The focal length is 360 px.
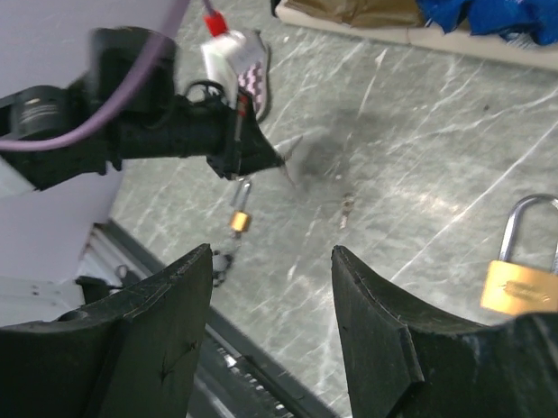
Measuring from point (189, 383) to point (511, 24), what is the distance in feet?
1.121

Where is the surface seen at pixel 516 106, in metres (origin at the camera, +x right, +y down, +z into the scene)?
(0.239, -0.103, 0.349)

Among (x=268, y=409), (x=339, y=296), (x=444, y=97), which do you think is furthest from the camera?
(x=268, y=409)

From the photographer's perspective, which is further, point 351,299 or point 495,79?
point 495,79

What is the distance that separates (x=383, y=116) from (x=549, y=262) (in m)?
0.234

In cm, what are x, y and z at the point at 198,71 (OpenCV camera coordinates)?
(-15.6, -26.7, 68.8)

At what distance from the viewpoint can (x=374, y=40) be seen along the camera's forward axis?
46.2 cm

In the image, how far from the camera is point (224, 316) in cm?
53.6

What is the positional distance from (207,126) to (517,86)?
32.0cm

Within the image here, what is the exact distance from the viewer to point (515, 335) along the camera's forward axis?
0.035 metres

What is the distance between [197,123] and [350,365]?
310 millimetres

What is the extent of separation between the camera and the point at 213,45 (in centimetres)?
34.7

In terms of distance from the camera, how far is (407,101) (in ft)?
1.378

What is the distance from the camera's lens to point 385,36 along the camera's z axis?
1.438ft

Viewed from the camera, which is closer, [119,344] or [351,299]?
[119,344]

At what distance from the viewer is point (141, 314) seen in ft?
0.255

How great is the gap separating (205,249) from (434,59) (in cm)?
39.4

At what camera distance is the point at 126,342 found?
0.069 meters

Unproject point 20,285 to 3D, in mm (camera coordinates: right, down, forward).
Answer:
(-332, 98, 455)

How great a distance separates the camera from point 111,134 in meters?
0.322

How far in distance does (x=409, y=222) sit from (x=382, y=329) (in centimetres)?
34.6

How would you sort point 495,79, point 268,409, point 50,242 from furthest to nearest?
point 50,242 → point 268,409 → point 495,79
